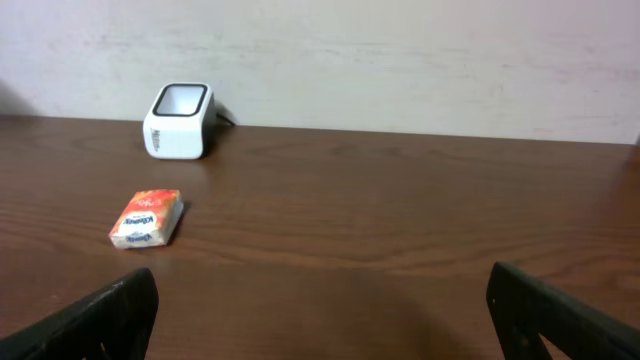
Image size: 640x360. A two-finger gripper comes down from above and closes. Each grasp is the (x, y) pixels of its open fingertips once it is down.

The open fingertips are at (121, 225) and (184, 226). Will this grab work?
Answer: Yes

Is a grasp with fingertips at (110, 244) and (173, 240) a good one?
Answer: Yes

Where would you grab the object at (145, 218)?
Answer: [[100, 239], [188, 237]]

